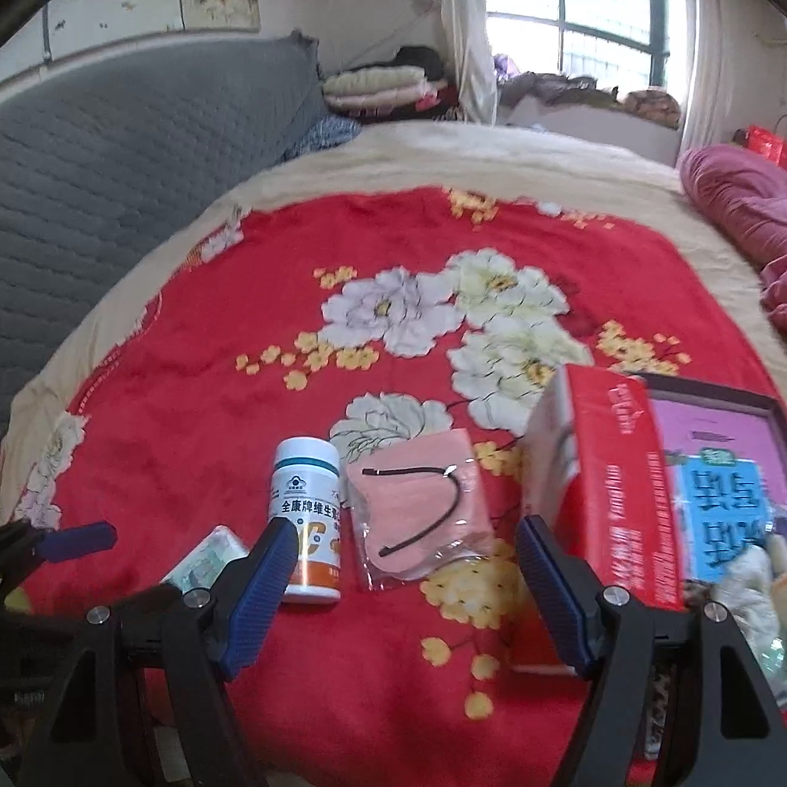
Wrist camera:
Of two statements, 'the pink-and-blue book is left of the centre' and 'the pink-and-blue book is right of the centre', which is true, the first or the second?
The second.
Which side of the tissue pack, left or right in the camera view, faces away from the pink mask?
Left.
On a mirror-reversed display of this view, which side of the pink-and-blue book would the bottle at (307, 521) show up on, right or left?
Right.
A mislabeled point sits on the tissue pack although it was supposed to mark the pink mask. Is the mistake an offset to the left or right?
Left.
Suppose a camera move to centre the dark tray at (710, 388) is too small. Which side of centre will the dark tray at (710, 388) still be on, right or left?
Right.
